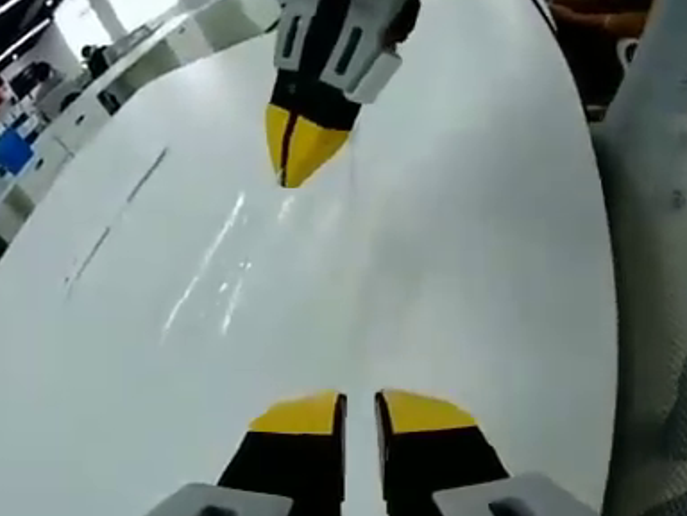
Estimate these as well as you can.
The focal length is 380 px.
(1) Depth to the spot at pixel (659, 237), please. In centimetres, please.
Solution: 16.7 cm
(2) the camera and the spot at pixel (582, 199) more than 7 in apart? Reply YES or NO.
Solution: YES
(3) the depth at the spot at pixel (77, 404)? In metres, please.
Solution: 0.291 m
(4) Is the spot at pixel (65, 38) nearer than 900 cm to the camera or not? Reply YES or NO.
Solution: YES
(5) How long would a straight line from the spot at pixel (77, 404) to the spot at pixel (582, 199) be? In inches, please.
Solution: 18.7 in
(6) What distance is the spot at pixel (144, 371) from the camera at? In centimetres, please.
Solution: 28.5 cm
